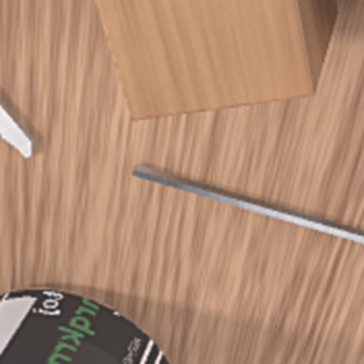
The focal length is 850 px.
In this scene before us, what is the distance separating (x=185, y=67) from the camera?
0.156 meters

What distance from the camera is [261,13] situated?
0.148 m

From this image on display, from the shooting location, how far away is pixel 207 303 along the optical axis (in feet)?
0.794

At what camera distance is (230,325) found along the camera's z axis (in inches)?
9.61

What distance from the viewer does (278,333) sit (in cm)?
24.1

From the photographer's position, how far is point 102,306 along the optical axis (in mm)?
244
